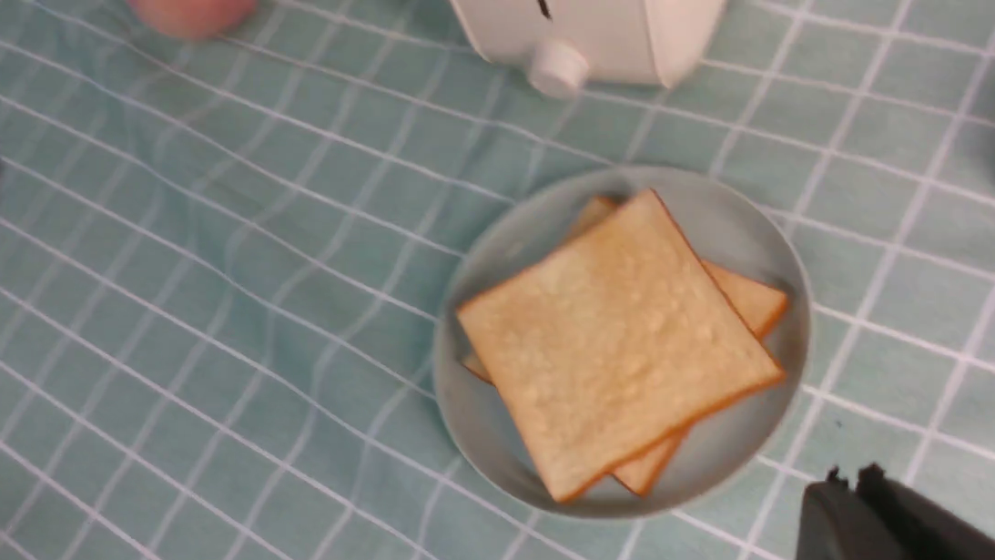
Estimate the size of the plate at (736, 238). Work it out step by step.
Physical size ≈ 18.7 cm
Edge pixels: (434, 342), (808, 342)
Apparent size = 808 − 434 = 374 px
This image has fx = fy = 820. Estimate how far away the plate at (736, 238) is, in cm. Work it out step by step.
Distance from the camera = focal length × physical size / apparent size = 820 × 18.7 / 374 = 41.0 cm
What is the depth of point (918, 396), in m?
0.377
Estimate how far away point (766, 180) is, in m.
0.431
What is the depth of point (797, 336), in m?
0.392
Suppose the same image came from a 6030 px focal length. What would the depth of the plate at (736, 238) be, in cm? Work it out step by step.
Distance from the camera = focal length × physical size / apparent size = 6030 × 18.7 / 374 = 301.5 cm
